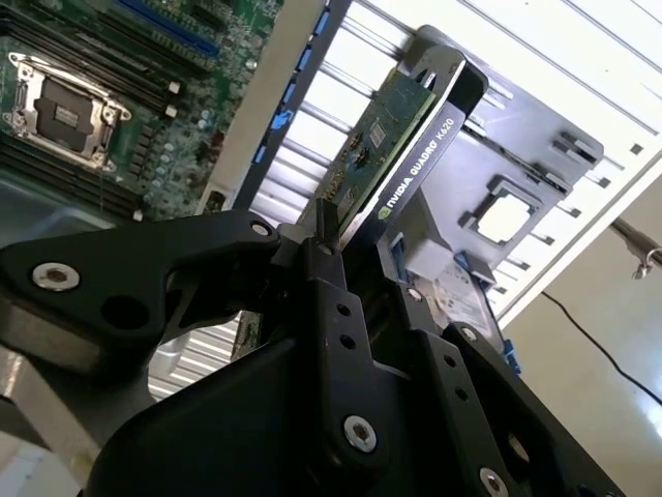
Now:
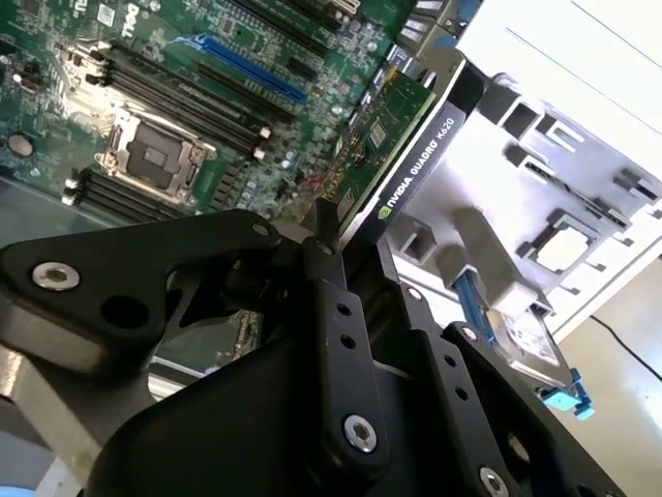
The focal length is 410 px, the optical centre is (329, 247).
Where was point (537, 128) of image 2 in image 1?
hidden
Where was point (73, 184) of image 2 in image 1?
out of view
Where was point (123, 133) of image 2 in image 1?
[28, 89]
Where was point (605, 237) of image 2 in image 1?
[549, 206]
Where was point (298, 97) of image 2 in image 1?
[208, 50]
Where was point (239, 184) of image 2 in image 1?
[158, 147]
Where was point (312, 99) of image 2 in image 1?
[225, 53]
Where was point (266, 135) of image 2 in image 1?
[175, 90]
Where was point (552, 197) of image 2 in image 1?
[490, 162]
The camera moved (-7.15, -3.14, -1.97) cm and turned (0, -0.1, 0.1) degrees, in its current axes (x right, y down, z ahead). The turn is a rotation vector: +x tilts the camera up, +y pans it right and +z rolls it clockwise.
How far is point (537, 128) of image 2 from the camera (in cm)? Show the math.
In image 1: hidden, so can't triangulate
Depth by eye ≈ 37.2 cm
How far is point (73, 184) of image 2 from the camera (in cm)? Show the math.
In image 1: out of view, so can't triangulate
Depth by eye ≈ 38.1 cm
